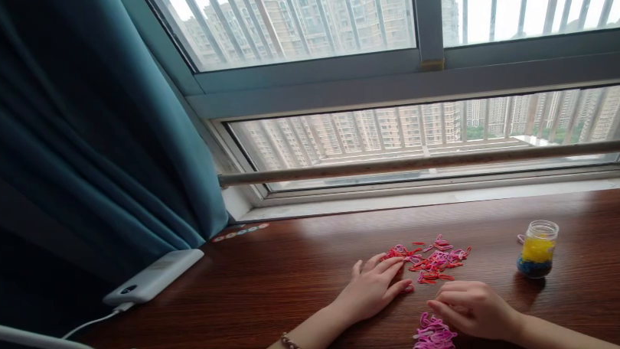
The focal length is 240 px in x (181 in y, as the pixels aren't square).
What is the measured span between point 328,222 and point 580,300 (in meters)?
0.554

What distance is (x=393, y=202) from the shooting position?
0.650 meters

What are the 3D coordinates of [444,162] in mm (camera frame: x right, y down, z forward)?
(298, -50, 511)

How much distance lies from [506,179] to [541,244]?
0.484 m

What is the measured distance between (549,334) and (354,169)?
53.2 centimetres

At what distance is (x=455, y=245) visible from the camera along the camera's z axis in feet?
1.216

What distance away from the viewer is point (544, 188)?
0.491m

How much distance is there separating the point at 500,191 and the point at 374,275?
0.511m

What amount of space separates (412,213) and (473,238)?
0.218 meters

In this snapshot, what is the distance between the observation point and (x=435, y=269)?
12.90 inches

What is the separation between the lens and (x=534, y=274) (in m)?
0.225

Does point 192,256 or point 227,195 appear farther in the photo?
point 227,195

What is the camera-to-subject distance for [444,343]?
20.2 centimetres

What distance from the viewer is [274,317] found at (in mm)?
361

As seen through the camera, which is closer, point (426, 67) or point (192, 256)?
point (426, 67)

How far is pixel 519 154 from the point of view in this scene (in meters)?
0.445

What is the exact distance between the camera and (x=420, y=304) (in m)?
0.275

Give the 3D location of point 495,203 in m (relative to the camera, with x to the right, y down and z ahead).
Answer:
(0.472, 0.086, 0.514)

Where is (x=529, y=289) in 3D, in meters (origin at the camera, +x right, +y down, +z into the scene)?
(0.299, 0.212, 0.227)

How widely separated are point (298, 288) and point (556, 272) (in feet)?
1.393
